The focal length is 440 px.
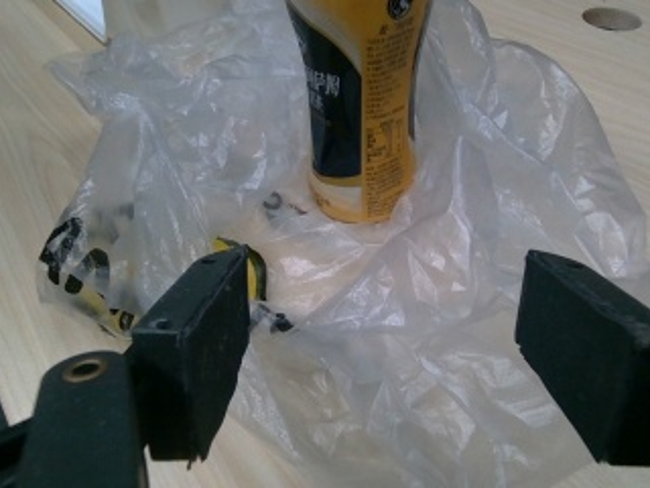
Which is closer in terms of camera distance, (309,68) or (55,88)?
(309,68)

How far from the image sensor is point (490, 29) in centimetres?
37.8

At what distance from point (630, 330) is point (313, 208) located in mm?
191

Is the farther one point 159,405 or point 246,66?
point 246,66

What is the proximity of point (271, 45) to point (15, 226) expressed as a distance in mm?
179

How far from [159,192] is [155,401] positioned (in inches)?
5.88

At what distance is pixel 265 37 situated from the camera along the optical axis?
0.249 meters

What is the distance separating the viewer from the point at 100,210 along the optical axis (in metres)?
0.191

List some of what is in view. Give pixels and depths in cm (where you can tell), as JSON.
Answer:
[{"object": "bottle", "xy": [362, 100], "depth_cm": 18.3}, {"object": "bag", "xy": [419, 295]}]

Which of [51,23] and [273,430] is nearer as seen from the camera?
[273,430]

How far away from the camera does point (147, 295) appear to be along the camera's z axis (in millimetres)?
177

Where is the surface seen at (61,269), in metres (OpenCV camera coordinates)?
(-0.104, 0.010, 0.178)

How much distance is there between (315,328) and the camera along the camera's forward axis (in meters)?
0.150

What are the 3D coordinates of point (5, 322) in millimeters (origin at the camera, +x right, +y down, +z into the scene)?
(-153, 37, 216)

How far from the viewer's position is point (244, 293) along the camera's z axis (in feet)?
0.324

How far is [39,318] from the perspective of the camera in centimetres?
21.6

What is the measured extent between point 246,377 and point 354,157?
10.8 cm

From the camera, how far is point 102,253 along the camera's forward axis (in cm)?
18.2
